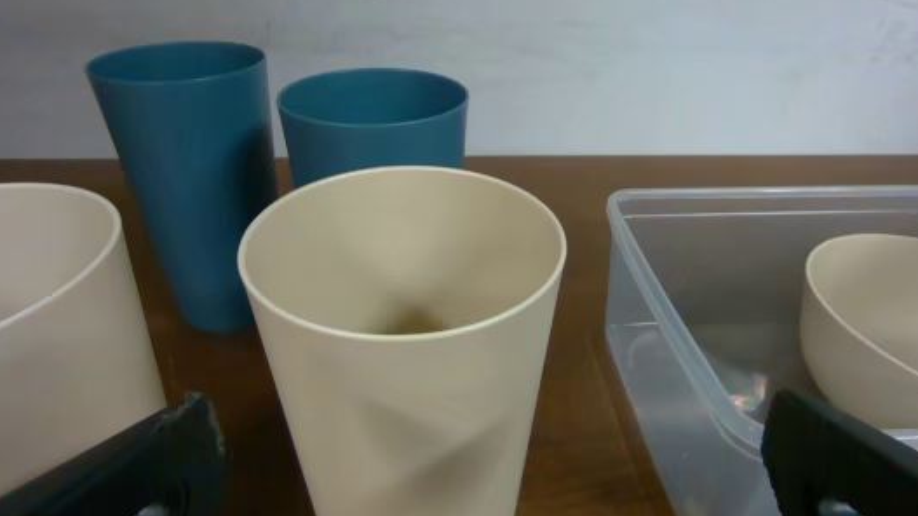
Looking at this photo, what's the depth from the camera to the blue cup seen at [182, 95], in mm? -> 279mm
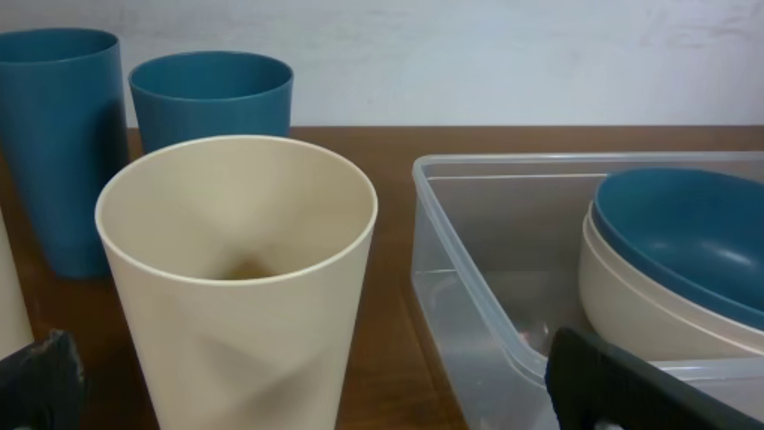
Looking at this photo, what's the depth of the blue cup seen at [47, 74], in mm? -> 279mm
